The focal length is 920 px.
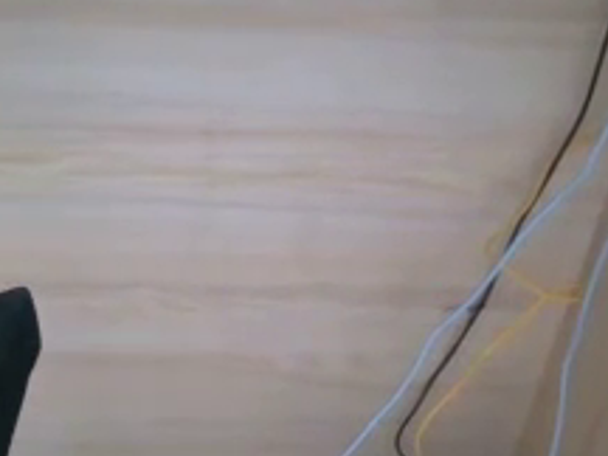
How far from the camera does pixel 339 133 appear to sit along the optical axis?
2.874ft

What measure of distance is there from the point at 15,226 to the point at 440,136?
1.352 feet

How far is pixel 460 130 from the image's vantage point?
0.880m

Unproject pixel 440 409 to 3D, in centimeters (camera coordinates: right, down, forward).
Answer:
(16.8, 22.1, 111.9)

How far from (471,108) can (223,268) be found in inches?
11.57

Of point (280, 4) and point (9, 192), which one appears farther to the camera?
point (9, 192)

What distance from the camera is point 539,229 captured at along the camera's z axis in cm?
94.9

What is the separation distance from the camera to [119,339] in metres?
1.026

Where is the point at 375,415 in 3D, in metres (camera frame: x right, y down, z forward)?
(0.090, 0.229, 1.123)

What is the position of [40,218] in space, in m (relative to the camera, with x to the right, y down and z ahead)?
(-0.248, -0.005, 0.924)

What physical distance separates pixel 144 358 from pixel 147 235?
0.175m

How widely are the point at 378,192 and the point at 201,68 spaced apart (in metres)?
0.206

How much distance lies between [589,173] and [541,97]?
9.4cm

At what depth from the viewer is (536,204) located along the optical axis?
0.931 m

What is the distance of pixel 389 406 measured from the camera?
1.112 m

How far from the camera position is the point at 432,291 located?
1.000 metres

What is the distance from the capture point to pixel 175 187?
906mm

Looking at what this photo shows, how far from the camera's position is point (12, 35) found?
0.809 meters

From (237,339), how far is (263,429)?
15.7 centimetres
